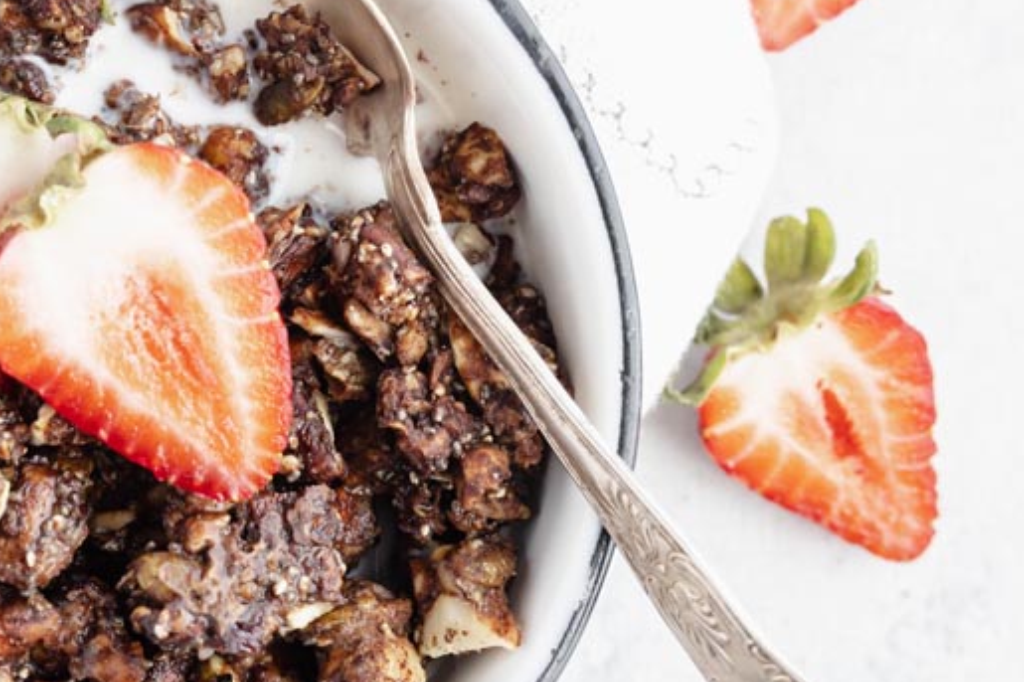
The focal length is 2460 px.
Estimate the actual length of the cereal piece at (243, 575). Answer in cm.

Somewhere around 2.9 cm.

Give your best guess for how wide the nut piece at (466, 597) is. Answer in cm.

Roughly 1.3 cm.

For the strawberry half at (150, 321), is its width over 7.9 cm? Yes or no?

No.

